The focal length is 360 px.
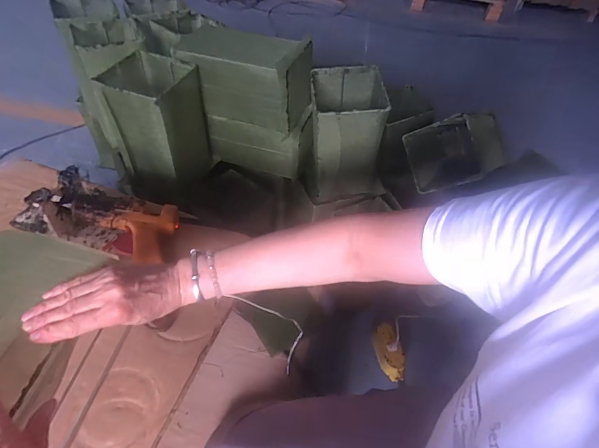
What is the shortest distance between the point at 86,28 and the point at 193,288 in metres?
0.739

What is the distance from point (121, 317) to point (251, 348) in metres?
0.527

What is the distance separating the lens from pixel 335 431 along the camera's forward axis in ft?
1.116

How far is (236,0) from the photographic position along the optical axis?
2322 mm

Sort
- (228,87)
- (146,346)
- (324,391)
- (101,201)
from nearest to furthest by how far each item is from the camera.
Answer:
1. (146,346)
2. (101,201)
3. (228,87)
4. (324,391)

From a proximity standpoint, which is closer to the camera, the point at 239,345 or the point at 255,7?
the point at 239,345

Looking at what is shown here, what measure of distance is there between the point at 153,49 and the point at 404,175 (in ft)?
2.144

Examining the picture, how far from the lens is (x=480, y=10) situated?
2.303m

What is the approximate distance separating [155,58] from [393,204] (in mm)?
605

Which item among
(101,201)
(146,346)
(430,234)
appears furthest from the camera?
(101,201)

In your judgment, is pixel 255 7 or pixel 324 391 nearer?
pixel 324 391

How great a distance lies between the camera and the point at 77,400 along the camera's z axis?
437 mm

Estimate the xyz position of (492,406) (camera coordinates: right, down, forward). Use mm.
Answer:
(140, 133, 263)

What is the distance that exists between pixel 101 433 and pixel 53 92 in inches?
66.85

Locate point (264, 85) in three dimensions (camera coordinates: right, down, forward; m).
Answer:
(-0.069, -0.271, 0.708)

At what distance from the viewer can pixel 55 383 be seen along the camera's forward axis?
0.453 metres

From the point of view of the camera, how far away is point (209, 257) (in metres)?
0.425

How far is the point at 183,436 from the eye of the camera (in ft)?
2.357

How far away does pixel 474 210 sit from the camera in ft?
0.992

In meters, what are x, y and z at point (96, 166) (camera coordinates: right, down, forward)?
(-0.670, -0.188, 1.189)

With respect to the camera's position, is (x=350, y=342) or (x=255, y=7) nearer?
(x=350, y=342)

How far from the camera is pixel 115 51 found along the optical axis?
2.505 ft

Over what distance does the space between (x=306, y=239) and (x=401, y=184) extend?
572 millimetres
